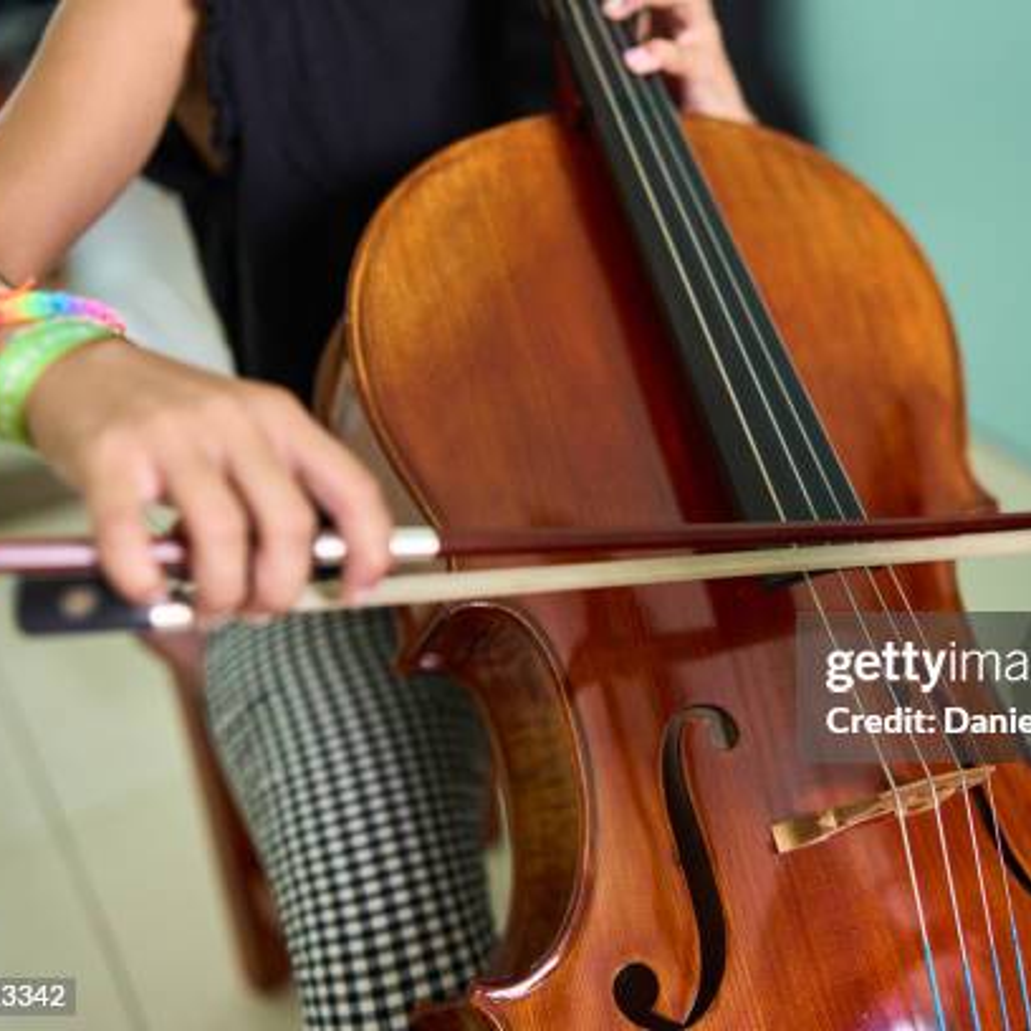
**The length of the cello bridge is what? In inches, please.**
3.5 inches

**How far is the braided bracelet located at x=6, y=317 located from the f-hole located at x=1022, y=873? In inches, please.**
17.6 inches

